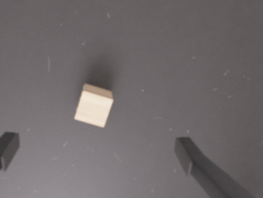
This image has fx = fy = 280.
[request] Need to know the nearer one: the spot at pixel (109, 9) or the spot at pixel (253, 127).
[reply] The spot at pixel (109, 9)
[request] camera to the block at (94, 105) distance pls
Use cm.
[reply] ~28.9 cm
[request] What depth does the camera see the spot at pixel (109, 141) at? Use cm.
[reply] ~33.9 cm
[request] Which sits further from the lens, the spot at pixel (56, 39) or the spot at pixel (165, 121)?
[reply] The spot at pixel (165, 121)
